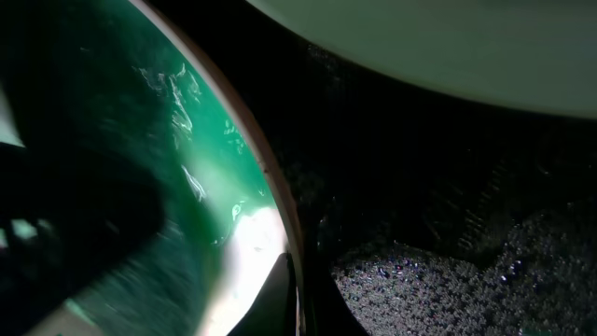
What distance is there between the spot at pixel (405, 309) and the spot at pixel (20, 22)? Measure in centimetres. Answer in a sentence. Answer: Going straight from the spot at pixel (405, 309) to the spot at pixel (20, 22) covers 16.1 centimeters.
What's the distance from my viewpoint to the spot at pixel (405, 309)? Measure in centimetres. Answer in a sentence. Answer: The camera sees the spot at pixel (405, 309) at a depth of 9.4 centimeters.
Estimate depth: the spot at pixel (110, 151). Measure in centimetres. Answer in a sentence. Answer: The z-distance from the camera to the spot at pixel (110, 151) is 12.2 centimeters.
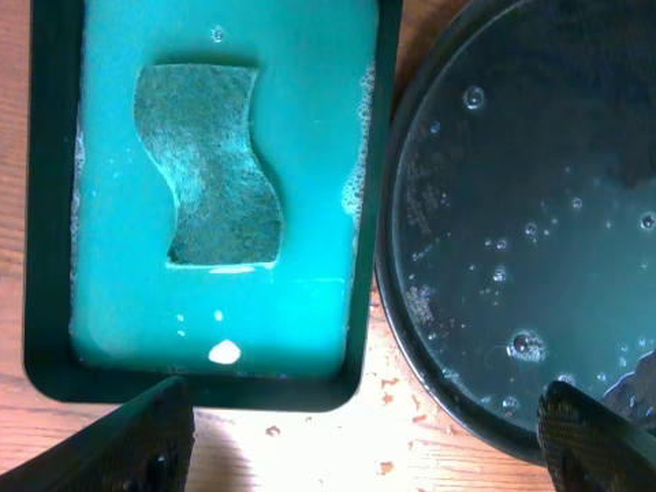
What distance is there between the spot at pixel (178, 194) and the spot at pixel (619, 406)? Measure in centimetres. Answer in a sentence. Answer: Going straight from the spot at pixel (178, 194) to the spot at pixel (619, 406) covers 34.7 centimeters.
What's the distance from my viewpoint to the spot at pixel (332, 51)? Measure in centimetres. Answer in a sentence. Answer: The camera sees the spot at pixel (332, 51) at a depth of 27.3 centimeters.
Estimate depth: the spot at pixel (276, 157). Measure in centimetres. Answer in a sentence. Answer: The z-distance from the camera to the spot at pixel (276, 157) is 28.0 centimeters.
